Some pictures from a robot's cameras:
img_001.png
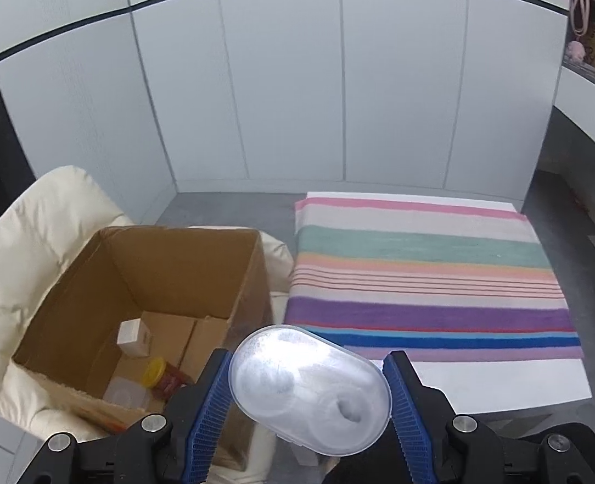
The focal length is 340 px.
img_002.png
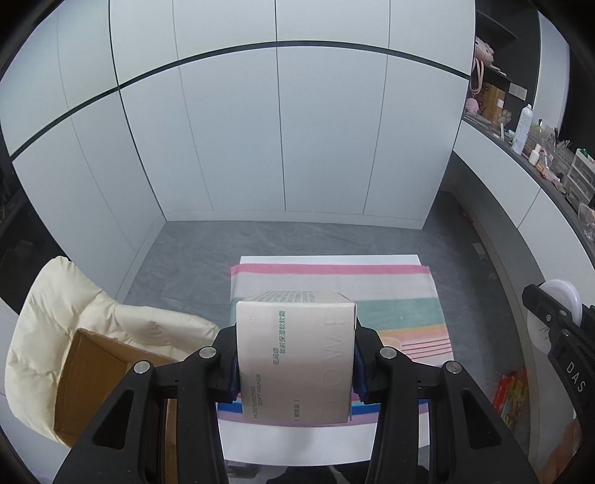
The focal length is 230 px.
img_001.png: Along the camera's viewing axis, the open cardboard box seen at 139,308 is 0.619 m out.
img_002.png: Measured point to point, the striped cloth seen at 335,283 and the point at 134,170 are 1.297 m apart.
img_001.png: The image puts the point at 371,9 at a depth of 1.004 m.
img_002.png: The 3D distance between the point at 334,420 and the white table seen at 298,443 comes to 0.410 m.
